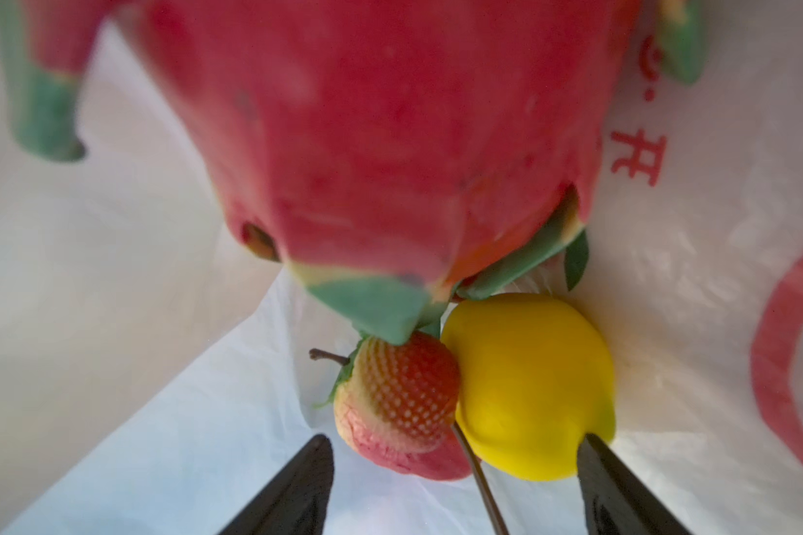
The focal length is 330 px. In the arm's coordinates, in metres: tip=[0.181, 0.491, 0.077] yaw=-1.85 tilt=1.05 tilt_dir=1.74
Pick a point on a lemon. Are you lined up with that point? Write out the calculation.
Lemon: at (533, 354)
Spot straight below the gripper: (599, 345)
Gap right in the picture ≈ -0.005 m
Gap up in the picture ≈ 0.015 m (measured parallel to the ground, though from here the point appears below the landing spot)
Picture right, in the arm's axes = (cos(yaw), sin(yaw)) = (cos(-1.85), sin(-1.85)) = (-0.276, -0.961)
Picture up, in the arm's axes = (-sin(yaw), cos(yaw)) = (0.961, -0.276)
Move = gap right × picture right + gap up × picture up = -0.005 × (-0.276, -0.961) + 0.015 × (0.961, -0.276) = (0.016, 0.001) m
Target = tip + move = (0.181, 0.491) + (0.016, 0.001) = (0.197, 0.492) m
Distance to move = √(0.016² + 0.001²) = 0.016 m
Lined up (within 0.02 m)? 0.016 < 0.02, so yes
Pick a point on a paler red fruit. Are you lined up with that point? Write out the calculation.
Paler red fruit: at (396, 399)
Spot straight below the gripper: (599, 345)
Gap right in the picture ≈ -0.019 m
Gap up in the picture ≈ 0.007 m (measured parallel to the ground, though from here the point appears below the landing spot)
Picture right, in the arm's axes = (cos(yaw), sin(yaw)) = (cos(-1.85), sin(-1.85)) = (-0.276, -0.961)
Picture up, in the arm's axes = (-sin(yaw), cos(yaw)) = (0.961, -0.276)
Move = gap right × picture right + gap up × picture up = -0.019 × (-0.276, -0.961) + 0.007 × (0.961, -0.276) = (0.012, 0.016) m
Target = tip + move = (0.181, 0.491) + (0.012, 0.016) = (0.193, 0.507) m
Distance to move = √(0.012² + 0.016²) = 0.02000 m
Lined up (within 0.02 m)? 0.02000 ≥ 0.02, so no
